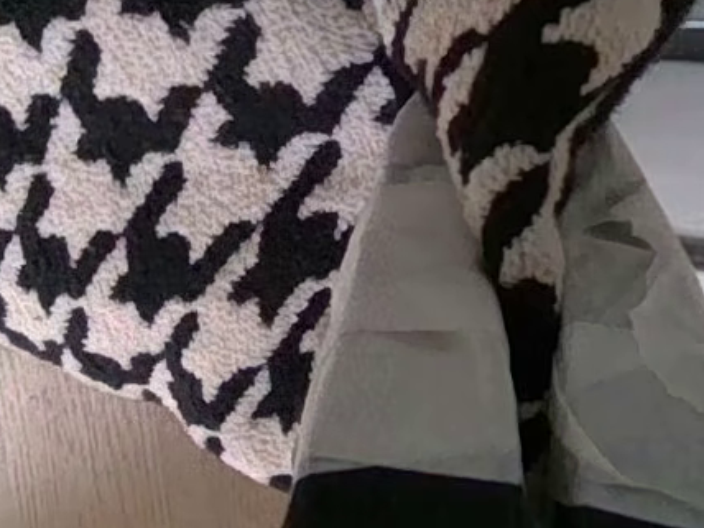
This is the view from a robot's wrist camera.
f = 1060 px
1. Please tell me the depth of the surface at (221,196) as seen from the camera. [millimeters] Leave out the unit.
175
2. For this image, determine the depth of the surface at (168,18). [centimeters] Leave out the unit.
16.4
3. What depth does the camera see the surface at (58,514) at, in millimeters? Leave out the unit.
537
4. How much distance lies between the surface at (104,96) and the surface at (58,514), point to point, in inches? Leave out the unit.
15.8
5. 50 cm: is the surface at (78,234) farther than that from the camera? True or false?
false
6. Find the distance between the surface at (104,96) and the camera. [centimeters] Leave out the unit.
17.9
